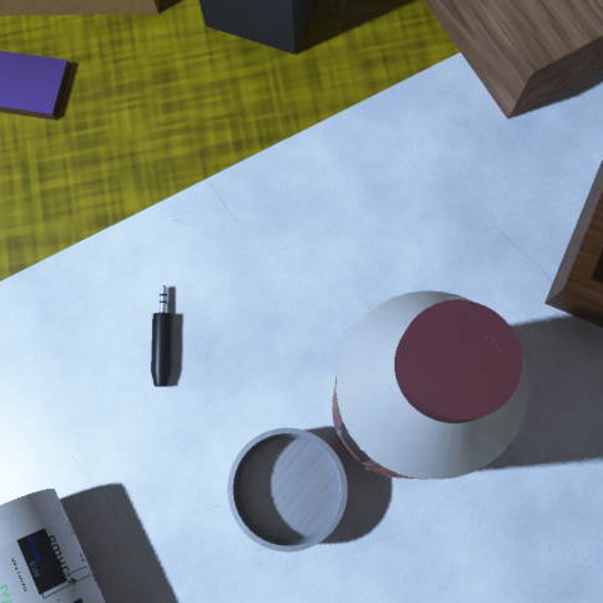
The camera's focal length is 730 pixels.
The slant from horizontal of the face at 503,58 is 90 degrees.
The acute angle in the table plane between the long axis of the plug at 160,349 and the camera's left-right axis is 89 degrees.
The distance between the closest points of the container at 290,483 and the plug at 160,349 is 0.048 m.
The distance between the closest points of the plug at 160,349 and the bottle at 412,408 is 0.076 m.
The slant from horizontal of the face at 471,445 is 62 degrees.
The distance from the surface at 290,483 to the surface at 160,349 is 0.084 m.
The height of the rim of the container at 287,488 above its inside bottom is 0.021 m.
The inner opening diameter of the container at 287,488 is 0.045 m.
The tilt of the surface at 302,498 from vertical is 90 degrees.
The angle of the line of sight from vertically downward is 13 degrees.
